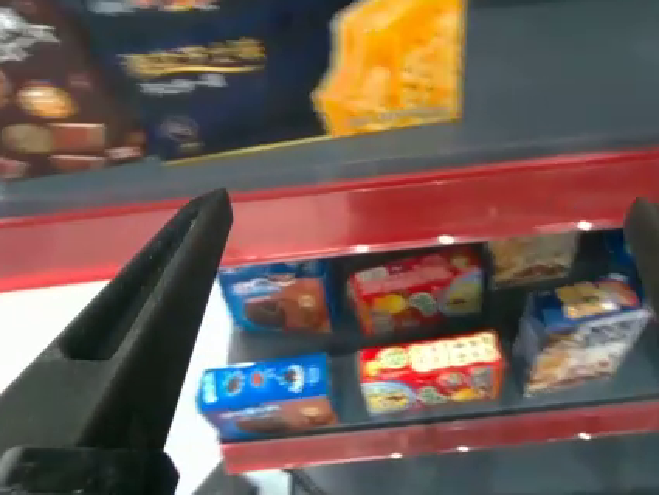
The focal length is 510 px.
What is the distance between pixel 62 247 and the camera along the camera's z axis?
0.28 metres

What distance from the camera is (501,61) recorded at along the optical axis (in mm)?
289

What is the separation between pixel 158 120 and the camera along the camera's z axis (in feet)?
0.85

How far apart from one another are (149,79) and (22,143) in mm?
83

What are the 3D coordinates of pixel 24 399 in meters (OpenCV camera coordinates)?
(-0.043, 0.021, 0.077)

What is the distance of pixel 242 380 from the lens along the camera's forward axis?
545mm

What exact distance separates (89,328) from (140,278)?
14mm

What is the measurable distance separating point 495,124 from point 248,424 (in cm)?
43.0

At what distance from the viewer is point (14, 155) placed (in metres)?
0.28

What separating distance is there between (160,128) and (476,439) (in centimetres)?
47.5

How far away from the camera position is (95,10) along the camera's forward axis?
0.22 metres

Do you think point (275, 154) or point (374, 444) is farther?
point (374, 444)

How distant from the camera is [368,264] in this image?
61.4 centimetres

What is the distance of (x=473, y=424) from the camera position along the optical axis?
55.2 centimetres

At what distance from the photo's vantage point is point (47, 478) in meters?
0.07

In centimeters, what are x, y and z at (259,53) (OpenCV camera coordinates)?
(-3.0, -8.7, 23.2)

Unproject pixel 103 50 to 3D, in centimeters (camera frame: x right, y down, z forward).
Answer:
(-9.7, -8.6, 23.1)

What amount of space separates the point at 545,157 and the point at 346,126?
0.10 m

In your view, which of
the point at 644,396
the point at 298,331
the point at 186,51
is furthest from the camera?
the point at 298,331

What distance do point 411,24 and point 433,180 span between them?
2.91 inches

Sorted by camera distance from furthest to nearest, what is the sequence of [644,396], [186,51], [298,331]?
[298,331] > [644,396] > [186,51]

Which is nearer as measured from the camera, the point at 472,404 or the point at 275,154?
the point at 275,154

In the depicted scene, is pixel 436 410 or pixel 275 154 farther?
pixel 436 410
